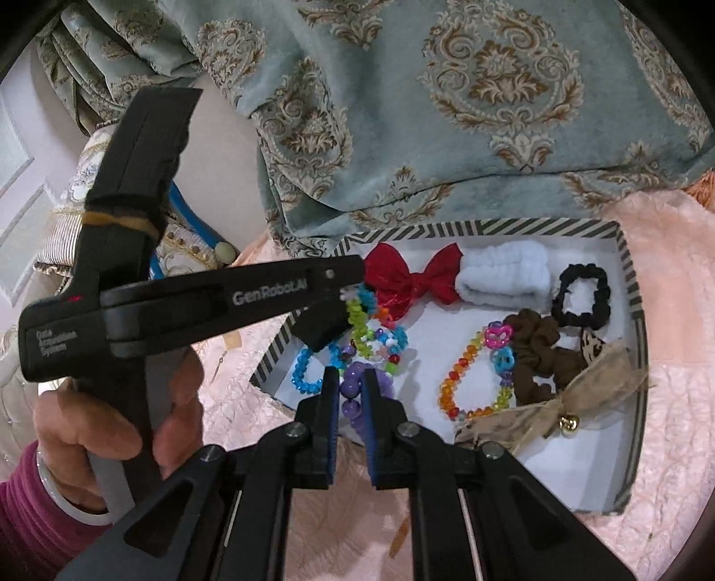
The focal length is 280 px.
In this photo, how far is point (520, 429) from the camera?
0.121 meters

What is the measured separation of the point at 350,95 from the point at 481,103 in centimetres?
17.2

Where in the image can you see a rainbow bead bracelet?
(473, 384)

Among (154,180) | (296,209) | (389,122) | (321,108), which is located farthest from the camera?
(296,209)

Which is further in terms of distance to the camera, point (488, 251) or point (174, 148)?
point (488, 251)

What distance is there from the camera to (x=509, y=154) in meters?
0.241

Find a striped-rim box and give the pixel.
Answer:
(628,250)

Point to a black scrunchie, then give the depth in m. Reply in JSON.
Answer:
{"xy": [581, 296], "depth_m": 0.164}

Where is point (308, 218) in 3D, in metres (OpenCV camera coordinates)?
(-0.066, -0.156, 0.471)

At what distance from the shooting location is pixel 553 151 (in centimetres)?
20.8

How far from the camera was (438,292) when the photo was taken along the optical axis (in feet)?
0.786

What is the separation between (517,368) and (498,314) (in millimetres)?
62

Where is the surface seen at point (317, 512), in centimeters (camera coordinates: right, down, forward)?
(-2.3, 16.8, 17.5)

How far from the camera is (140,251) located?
0.068 metres

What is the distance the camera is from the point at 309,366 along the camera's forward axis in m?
0.289

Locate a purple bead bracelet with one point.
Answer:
(357,380)

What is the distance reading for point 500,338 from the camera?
0.573 ft

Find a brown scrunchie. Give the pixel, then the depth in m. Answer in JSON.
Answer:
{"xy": [534, 357], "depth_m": 0.151}

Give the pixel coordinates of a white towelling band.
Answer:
(505, 279)

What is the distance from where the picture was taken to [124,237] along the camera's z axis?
2.49 inches

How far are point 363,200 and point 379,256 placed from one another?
16.5cm

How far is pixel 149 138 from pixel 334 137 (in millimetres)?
383

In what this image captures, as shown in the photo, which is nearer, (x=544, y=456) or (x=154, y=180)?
(x=154, y=180)
